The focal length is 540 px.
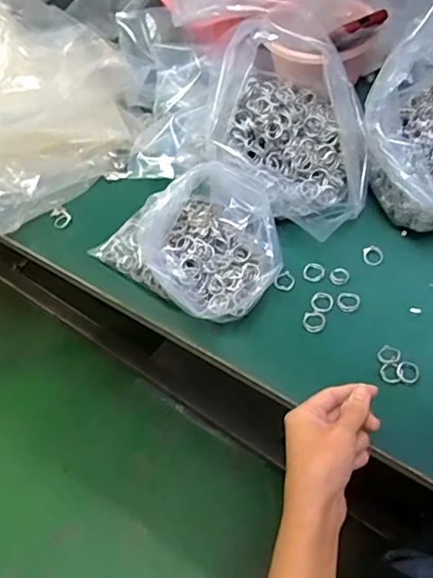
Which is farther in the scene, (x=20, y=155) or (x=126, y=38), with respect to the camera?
(x=126, y=38)

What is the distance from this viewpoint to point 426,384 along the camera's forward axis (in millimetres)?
479

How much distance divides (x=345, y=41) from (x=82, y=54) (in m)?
0.39

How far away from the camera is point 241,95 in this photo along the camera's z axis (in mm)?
607

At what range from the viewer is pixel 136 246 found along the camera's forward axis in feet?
1.95

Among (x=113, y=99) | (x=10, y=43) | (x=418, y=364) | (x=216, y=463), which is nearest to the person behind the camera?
(x=418, y=364)

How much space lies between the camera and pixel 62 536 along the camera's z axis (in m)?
1.14

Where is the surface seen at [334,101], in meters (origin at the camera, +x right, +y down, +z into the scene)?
(0.136, -0.214, 0.624)

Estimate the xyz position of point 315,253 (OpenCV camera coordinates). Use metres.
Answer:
(0.108, -0.038, 0.582)

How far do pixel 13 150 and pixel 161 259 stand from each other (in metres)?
0.26

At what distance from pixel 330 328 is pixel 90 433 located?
88.2 cm

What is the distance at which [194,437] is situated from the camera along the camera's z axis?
124.8 centimetres

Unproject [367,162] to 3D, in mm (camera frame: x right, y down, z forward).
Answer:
(168, -140, 595)

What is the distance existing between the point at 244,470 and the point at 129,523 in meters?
0.27

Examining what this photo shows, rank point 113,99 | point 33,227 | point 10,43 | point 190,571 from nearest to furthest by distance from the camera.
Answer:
point 33,227, point 113,99, point 10,43, point 190,571

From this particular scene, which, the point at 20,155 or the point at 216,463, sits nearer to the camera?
the point at 20,155

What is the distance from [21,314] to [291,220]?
102.5 cm

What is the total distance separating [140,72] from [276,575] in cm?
66.3

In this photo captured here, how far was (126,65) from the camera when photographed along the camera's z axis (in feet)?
2.45

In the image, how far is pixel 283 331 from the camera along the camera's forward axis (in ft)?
1.77

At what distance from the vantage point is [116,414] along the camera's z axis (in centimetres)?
128.9

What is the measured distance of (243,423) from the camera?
1.08 m

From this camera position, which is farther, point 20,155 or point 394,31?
point 394,31
